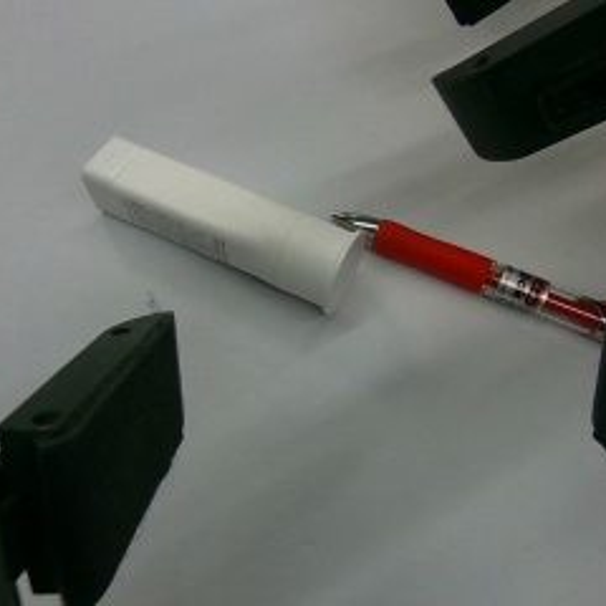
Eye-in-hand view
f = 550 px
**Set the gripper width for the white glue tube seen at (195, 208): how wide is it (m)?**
Just about 0.024 m.

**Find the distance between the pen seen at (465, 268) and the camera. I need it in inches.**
Estimated at 7.0 in.

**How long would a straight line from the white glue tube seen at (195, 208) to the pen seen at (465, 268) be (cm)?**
Just about 8.7 cm.

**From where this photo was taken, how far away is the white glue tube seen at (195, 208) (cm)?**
The camera is 16.6 cm from the white glue tube seen at (195, 208).

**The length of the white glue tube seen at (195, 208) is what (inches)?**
Probably 3.6 in.

